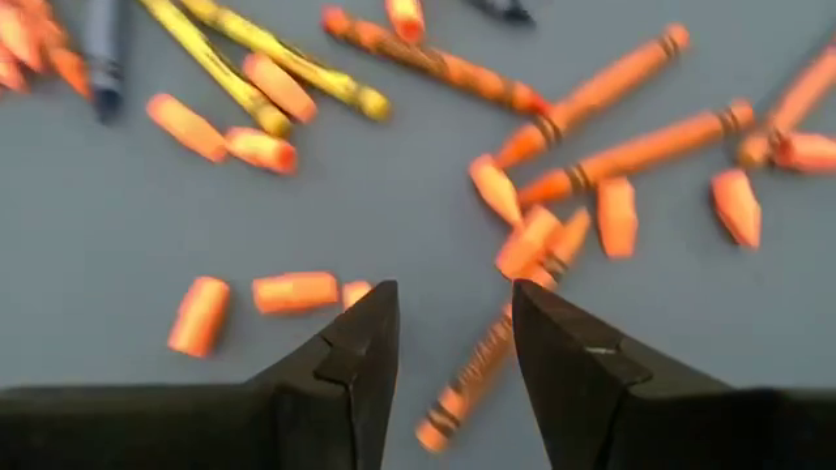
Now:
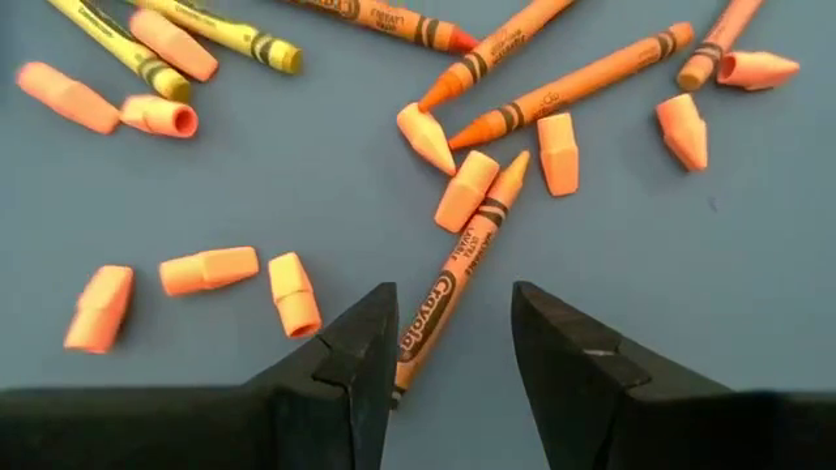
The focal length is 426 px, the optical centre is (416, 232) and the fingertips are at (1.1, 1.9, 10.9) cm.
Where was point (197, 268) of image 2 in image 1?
[285, 288]
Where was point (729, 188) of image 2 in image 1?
[777, 265]
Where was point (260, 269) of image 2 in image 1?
[338, 295]
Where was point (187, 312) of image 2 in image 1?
[275, 328]
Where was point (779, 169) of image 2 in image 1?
[828, 251]
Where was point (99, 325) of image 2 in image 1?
[196, 331]
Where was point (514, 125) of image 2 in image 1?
[579, 186]
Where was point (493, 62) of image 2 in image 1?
[565, 125]
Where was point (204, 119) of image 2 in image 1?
[302, 157]
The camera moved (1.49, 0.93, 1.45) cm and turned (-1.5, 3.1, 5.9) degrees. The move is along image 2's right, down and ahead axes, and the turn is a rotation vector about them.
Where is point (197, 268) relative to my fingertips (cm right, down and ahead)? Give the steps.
Match in image 1: (285, 288)
Lens distortion: small
With the camera's turn undone = (285, 288) rotated by (1.5, -3.1, -5.9) degrees = (266, 292)
Disparity in x = 266 - 197 = 69 px
Pixels from centre = 266 - 416 = -150 px
Depth = (focal length * move right - pixels from centre * move ahead) / disparity = (426 * 1.49 - (-150) * 1.45) / 69 = (634.74 - (-217.5)) / 69 = 852.24 / 69 = 12.4 cm
Right of the camera = (x - centre x) * depth / focal length = (197 - 416) * 12.4 / 426 = -6.4 cm
Down from the camera = (y - centre y) * depth / focal length = (268 - 232) * 12.4 / 426 = 1.0 cm
Offset = (right, down, depth) - fingertips = (-6.4, 1.0, 12.4) - (1.1, 1.9, 10.9) = (-7.5, -0.9, 1.5) cm
Between the fingers? no
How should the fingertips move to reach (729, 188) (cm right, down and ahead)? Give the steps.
Match in image 1: (777, 265)
Lens distortion: small
With the camera's turn undone = (777, 265) rotated by (1.5, -3.1, -5.9) degrees = (740, 218)
Disparity in y = 218 - 188 = 30 px
Pixels from centre = 218 - 232 = -14 px
Depth = (focal length * move down - pixels from centre * move ahead) / disparity = (426 * 0.93 - (-14) * 1.45) / 30 = (396.18 - (-20.3)) / 30 = 416.48 / 30 = 13.9 cm
Right of the camera ~ 10.4 cm
Down from the camera ~ -1.5 cm
Offset = (right, down, depth) - fingertips = (10.4, -1.5, 13.9) - (1.1, 1.9, 10.9) = (9.3, -3.4, 3.0) cm
Between the fingers? no
